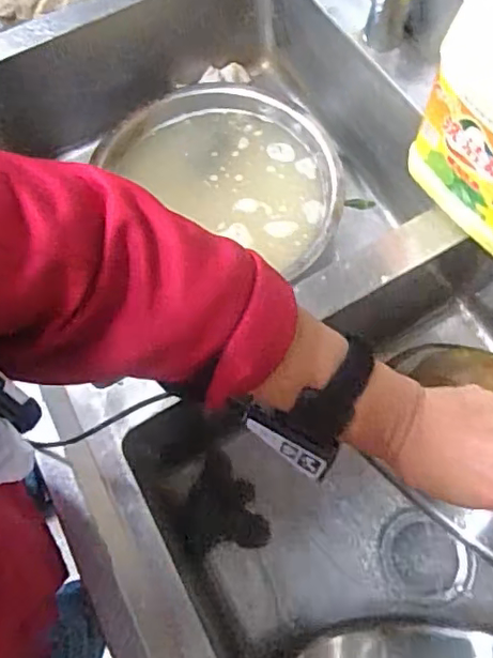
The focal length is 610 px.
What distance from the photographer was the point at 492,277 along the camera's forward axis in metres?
0.896

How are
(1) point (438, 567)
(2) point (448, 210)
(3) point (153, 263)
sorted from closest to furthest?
(3) point (153, 263) → (2) point (448, 210) → (1) point (438, 567)

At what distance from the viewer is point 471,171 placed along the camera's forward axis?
62.0 cm

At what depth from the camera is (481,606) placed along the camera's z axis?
0.807m

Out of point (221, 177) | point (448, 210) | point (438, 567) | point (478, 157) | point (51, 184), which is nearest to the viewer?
point (51, 184)

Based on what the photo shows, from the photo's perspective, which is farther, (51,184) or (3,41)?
(3,41)

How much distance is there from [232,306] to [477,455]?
18.2cm

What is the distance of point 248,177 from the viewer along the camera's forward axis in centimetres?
95.2

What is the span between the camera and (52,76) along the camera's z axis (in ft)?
2.933

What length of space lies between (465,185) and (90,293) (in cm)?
45.9

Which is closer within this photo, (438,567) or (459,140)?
(459,140)

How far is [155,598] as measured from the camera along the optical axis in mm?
597

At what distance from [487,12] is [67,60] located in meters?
0.617

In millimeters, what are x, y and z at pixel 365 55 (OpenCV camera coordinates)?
(169, -390, 830)

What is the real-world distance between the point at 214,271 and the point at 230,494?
53.2cm

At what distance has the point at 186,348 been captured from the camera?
0.368 metres

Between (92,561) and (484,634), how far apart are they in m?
0.432

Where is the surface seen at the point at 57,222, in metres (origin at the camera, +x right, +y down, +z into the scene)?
(-0.096, -0.055, 0.305)

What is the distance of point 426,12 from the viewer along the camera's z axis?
29.60 inches

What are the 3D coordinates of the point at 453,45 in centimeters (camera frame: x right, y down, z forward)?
(19.7, -26.9, 55.3)

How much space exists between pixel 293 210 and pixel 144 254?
618 millimetres

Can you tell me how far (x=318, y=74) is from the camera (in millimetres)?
995

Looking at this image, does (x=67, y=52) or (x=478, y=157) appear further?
(x=67, y=52)
